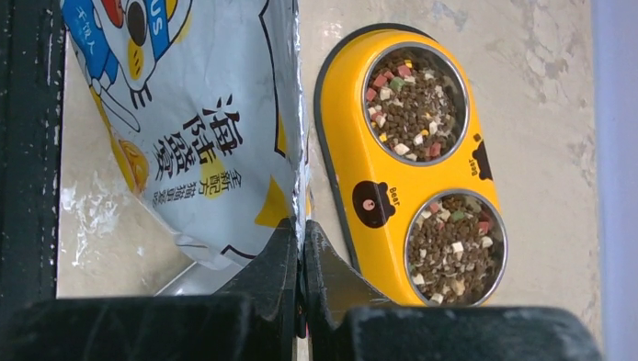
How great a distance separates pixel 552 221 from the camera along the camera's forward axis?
56.7cm

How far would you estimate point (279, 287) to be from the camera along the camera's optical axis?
3.38 inches

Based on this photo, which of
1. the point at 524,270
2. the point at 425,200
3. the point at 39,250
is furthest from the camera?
the point at 524,270

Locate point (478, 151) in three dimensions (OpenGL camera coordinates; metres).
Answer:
(0.187, 0.035, -0.473)

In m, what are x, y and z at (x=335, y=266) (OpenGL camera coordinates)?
(0.004, -0.021, -0.099)

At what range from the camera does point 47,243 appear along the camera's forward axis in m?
0.349

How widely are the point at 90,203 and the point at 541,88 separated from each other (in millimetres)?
589

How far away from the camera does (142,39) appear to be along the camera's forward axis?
0.202 metres

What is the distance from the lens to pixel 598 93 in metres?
0.614

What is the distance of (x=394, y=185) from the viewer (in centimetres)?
42.8

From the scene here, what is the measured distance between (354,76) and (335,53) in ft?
0.172

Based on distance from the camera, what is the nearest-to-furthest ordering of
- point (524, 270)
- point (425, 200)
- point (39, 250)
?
1. point (39, 250)
2. point (425, 200)
3. point (524, 270)

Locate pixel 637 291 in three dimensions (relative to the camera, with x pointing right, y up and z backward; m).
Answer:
(0.454, -0.159, -0.578)

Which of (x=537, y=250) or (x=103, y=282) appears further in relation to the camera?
(x=537, y=250)

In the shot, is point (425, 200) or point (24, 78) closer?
point (24, 78)

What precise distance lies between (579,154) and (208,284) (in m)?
0.550

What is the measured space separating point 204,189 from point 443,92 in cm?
35.7

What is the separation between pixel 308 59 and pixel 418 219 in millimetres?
217

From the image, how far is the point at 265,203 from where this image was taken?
0.168 meters

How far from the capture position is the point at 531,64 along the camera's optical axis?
0.568m

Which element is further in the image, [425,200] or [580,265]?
[580,265]

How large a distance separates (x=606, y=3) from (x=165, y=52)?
701mm

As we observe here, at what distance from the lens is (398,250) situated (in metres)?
0.424
